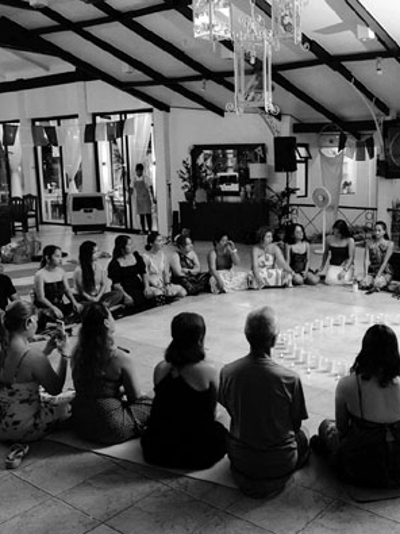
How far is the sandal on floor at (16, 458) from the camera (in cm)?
316.8
